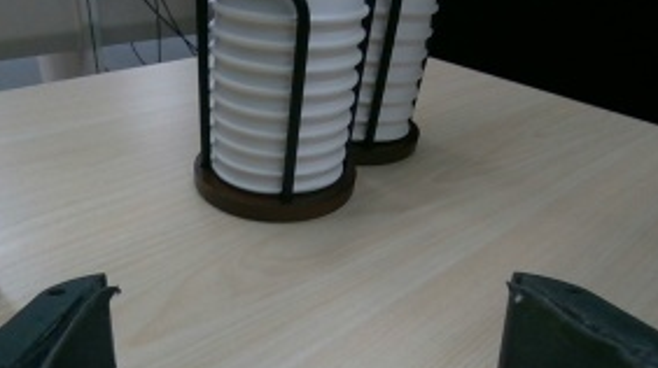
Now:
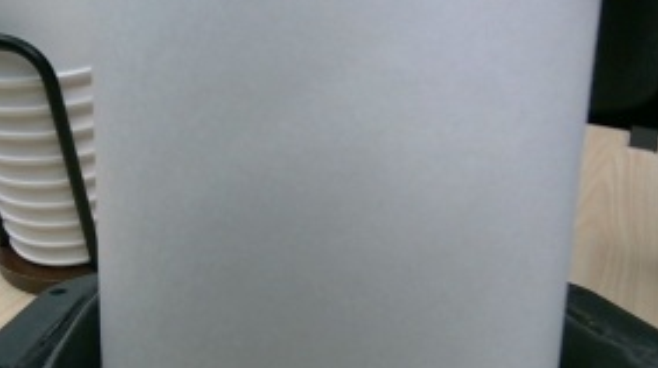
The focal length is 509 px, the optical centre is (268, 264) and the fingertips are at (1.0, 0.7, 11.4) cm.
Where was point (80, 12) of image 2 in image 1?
out of view
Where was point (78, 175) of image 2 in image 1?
[297, 112]
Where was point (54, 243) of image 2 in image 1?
[256, 170]
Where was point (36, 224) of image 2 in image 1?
[245, 150]
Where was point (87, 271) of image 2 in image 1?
[275, 201]
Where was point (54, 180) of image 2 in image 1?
[275, 112]
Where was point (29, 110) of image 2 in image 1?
[274, 45]
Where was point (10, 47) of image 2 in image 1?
out of view
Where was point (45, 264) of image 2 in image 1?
[240, 188]
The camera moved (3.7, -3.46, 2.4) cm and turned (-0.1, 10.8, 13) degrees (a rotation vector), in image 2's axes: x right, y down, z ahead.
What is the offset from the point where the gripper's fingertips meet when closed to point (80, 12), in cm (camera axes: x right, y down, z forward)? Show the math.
In image 1: out of view, so can't triangulate
Depth by eye ≈ 21.6 cm
Right of the camera = (x - centre x) * depth / focal length = (80 - 268) * 21.6 / 509 = -8.0 cm
Down from the camera = (y - centre y) * depth / focal length = (12 - 264) * 21.6 / 509 = -10.7 cm
From the fingertips = (right, down, depth) - fingertips = (-8.0, -10.7, 21.6) - (1.0, 0.7, 11.4) = (-9.0, -11.4, 10.2) cm
Would closing now pinch that exact spot? no
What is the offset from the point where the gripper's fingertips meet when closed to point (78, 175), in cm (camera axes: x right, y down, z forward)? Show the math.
In image 1: (297, 112)
Lens distortion: small
Without the rotation = (297, 112) rotated by (0.1, -10.8, -13) degrees = (166, 117)
Parallax in x = 166 - 78 = 88 px
Pixels from centre = 166 - 268 = -102 px
Depth = (focal length * move right - pixels from centre * move ahead) / parallax = (509 * 3.7 - (-102) * 2.4) / 88 = (1883.3 - (-244.8)) / 88 = 2128.1 / 88 = 24.2 cm
Right of the camera = (x - centre x) * depth / focal length = (78 - 268) * 24.2 / 509 = -9.0 cm
Down from the camera = (y - centre y) * depth / focal length = (175 - 264) * 24.2 / 509 = -4.2 cm
From the fingertips = (right, down, depth) - fingertips = (-9.0, -4.2, 24.2) - (1.0, 0.7, 11.4) = (-10.0, -4.9, 12.8) cm
Would closing now pinch that exact spot? no
